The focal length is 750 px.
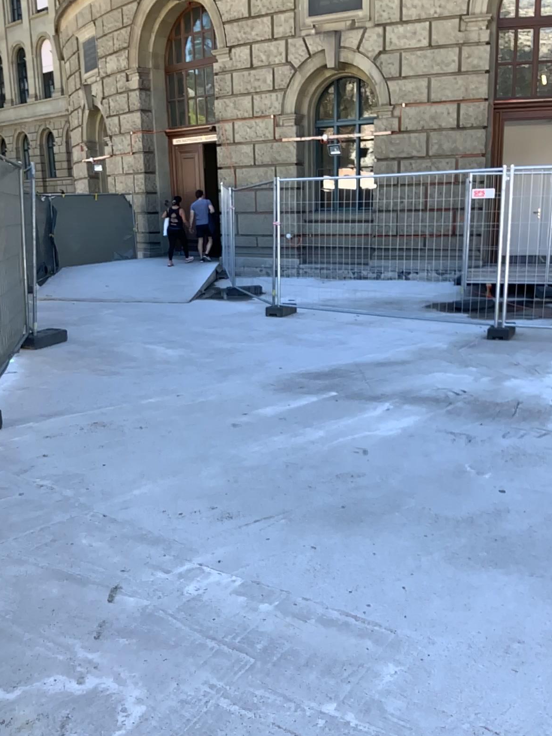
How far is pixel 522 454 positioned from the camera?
4442 millimetres

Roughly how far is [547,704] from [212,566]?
1384 millimetres

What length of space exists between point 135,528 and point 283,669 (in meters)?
1.31

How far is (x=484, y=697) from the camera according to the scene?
7.17 ft

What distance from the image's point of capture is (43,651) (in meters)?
2.45

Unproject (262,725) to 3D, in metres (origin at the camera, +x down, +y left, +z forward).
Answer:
(0.99, 0.04, 2.07)

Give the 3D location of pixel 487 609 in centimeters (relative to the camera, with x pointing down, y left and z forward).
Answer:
(87, -76, 268)

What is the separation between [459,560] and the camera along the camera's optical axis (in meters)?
3.09

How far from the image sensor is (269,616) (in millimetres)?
2651

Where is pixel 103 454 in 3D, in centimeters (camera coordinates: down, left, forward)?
(52, 104, 454)

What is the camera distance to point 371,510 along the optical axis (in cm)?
365

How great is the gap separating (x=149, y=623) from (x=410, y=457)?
88.5 inches

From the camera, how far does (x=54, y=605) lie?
8.97 ft

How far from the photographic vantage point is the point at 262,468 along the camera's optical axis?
4301 millimetres

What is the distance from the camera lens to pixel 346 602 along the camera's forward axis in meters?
2.75
